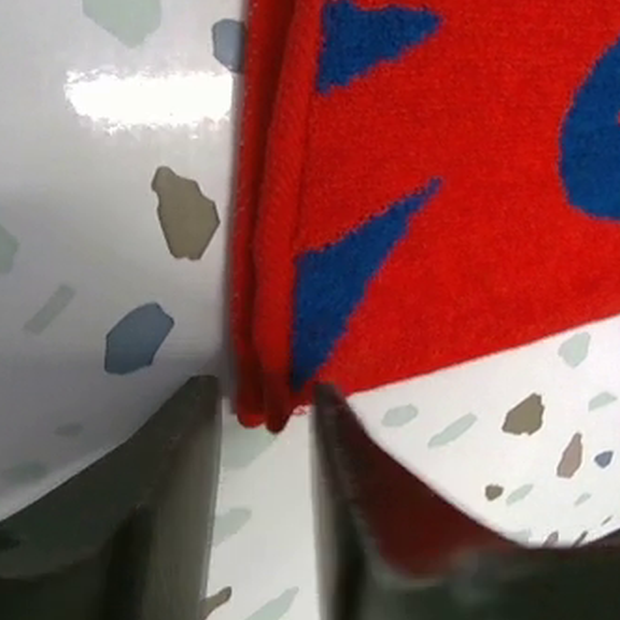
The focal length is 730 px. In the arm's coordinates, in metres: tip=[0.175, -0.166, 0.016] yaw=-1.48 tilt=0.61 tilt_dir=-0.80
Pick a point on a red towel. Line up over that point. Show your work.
Red towel: at (564, 70)
Going straight down, the gripper lands at: (258, 388)
Offset right in the image ~ 0.074 m
Offset up in the image ~ 0.058 m
Image right, in the arm's axes = (cos(yaw), sin(yaw)) = (cos(-1.48), sin(-1.48)) = (0.091, -0.996)
Image up, in the arm's axes = (-sin(yaw), cos(yaw)) = (0.996, 0.091)
Move = offset right * image right + offset up * image up = 0.074 * (0.091, -0.996) + 0.058 * (0.996, 0.091) = (0.065, -0.068) m
Target = tip + move = (0.175, -0.166) + (0.065, -0.068) = (0.240, -0.234) m
Length of the move = sqrt(0.065**2 + (-0.068)**2) = 0.094 m
Already lined up (within 0.02 m)? 0.094 >= 0.02, so no
